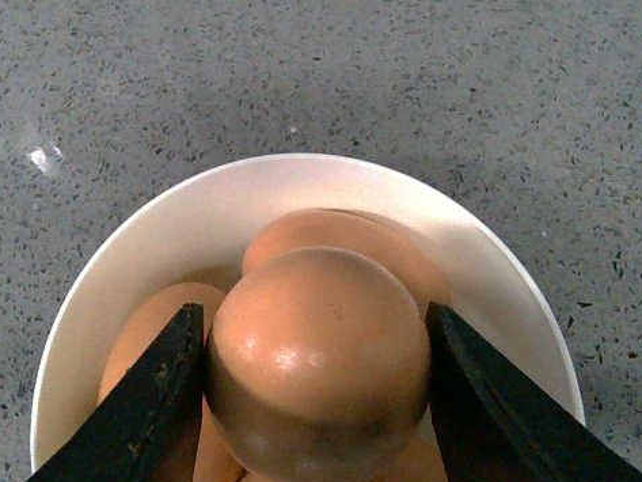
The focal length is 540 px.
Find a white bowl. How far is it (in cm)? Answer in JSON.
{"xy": [198, 226], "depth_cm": 14.7}
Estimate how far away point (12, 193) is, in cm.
20.6
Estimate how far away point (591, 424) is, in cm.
15.0
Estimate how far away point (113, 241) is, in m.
0.136
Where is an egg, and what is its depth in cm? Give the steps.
Location: (319, 344)
Opposite edges: (208, 361), (427, 375)
Apparent size = √((427 - 208)² + (375 - 361)²) = 219 px
Physical size ≈ 3.6 cm
Distance from the camera = focal length · physical size / apparent size = 540 · 3.6 / 219 = 8.9 cm
